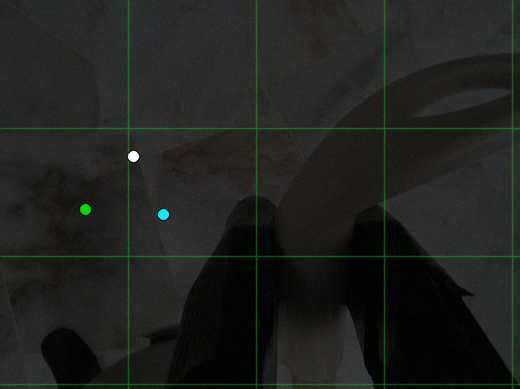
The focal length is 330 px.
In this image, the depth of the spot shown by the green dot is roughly sixty-six centimetres.
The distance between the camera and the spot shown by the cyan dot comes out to sixty-seven centimetres.
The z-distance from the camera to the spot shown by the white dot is sixty-seven centimetres.
